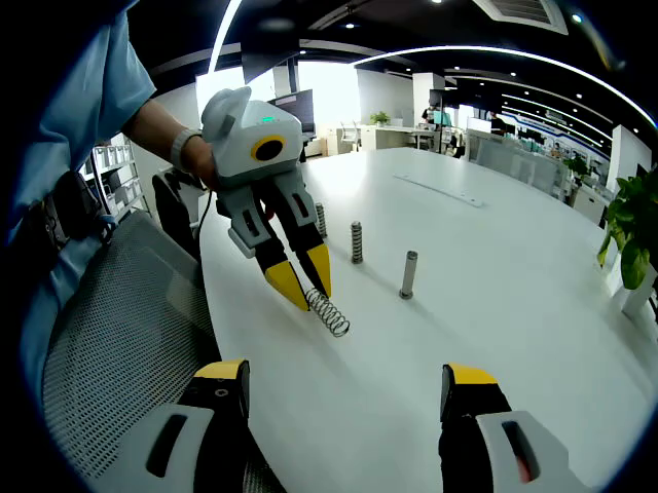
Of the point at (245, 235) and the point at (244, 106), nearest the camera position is the point at (244, 106).
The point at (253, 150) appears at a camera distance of 138 millimetres.
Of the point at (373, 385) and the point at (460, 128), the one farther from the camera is the point at (460, 128).
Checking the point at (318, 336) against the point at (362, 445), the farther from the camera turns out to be the point at (318, 336).
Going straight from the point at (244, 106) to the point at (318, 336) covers 220 millimetres.
